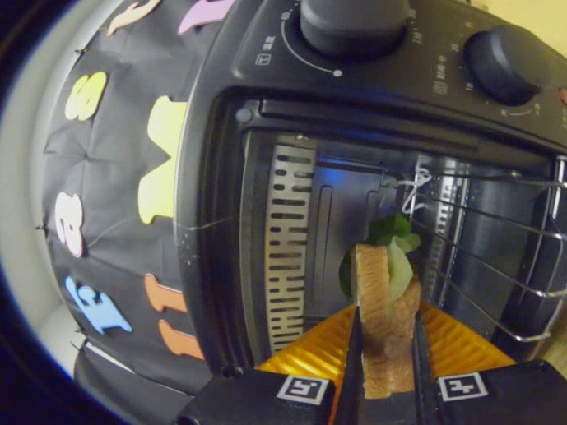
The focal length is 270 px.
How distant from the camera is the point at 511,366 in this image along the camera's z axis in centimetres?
4.6

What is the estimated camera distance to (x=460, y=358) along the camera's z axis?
0.067 meters

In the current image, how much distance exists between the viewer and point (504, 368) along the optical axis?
1.82 inches

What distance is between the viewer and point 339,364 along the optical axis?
84mm

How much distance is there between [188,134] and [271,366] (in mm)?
102

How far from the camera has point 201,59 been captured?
58.6cm

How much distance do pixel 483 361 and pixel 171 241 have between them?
674 mm

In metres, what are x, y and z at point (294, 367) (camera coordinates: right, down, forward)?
(-0.003, 0.067, 0.085)

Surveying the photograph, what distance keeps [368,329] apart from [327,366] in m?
0.035

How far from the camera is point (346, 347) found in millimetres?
97

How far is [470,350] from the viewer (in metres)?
0.070

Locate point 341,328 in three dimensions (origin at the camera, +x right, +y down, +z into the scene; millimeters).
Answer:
(23, 64, 115)

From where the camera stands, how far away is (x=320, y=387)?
0.064 m

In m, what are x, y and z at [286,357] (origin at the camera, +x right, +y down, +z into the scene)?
(-0.005, 0.066, 0.093)

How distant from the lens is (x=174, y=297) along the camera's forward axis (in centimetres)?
63.3
